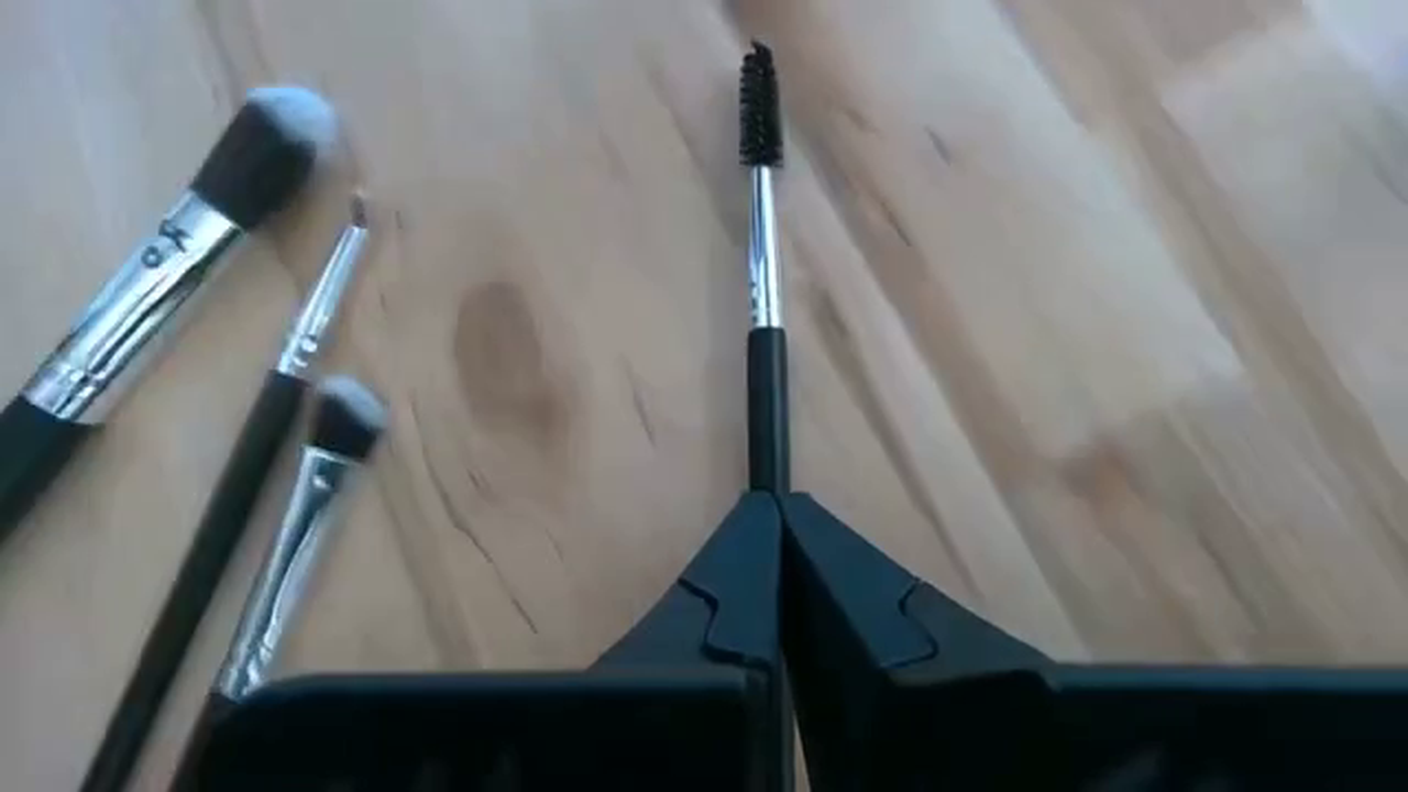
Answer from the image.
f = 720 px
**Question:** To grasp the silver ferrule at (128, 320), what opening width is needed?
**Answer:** 0.6 inches

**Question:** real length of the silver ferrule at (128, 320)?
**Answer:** 1.8 inches

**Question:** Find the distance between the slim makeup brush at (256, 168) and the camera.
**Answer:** 5.2 inches

